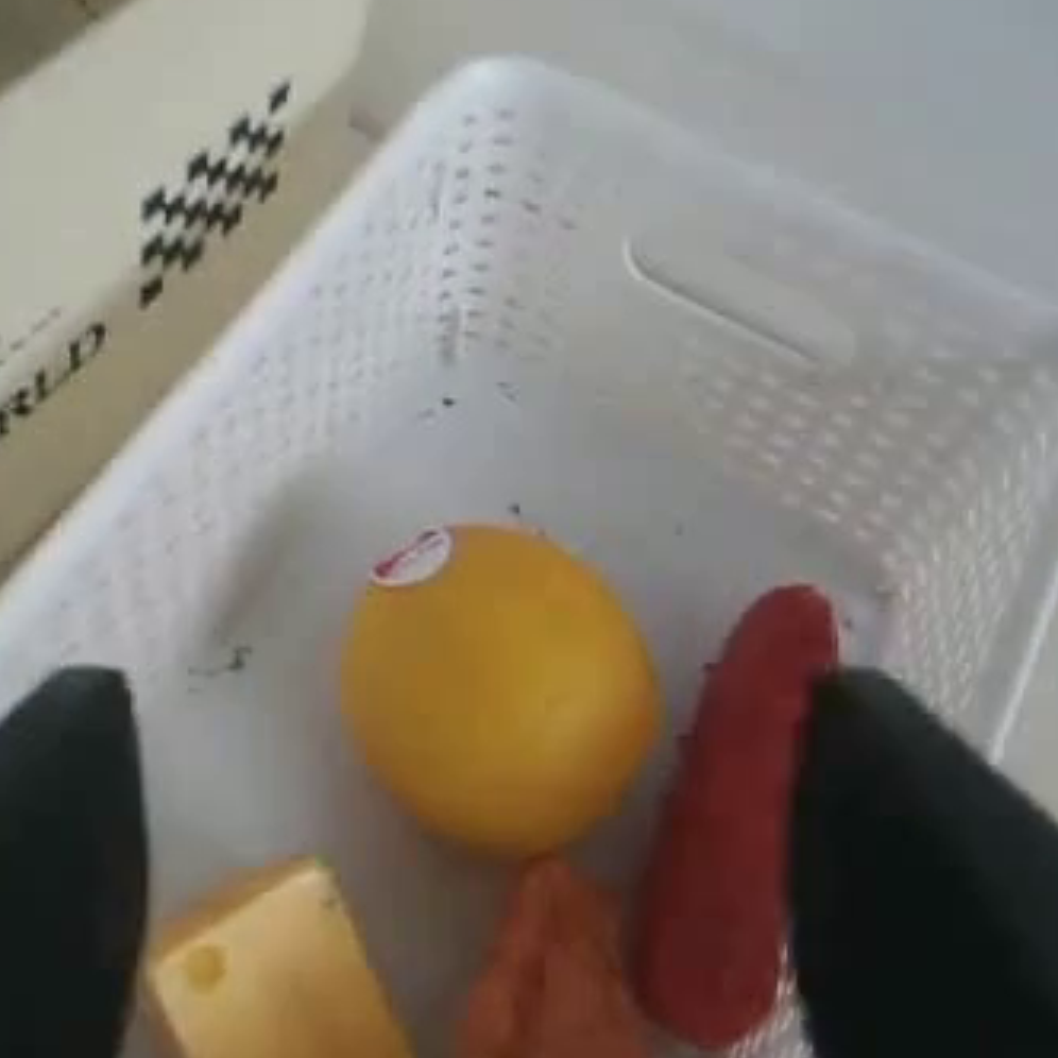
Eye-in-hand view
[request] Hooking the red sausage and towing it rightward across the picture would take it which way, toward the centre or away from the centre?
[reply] away from the centre
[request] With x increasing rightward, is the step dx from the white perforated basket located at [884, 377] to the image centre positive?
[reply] no
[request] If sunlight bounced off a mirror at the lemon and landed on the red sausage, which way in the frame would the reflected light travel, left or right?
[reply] right
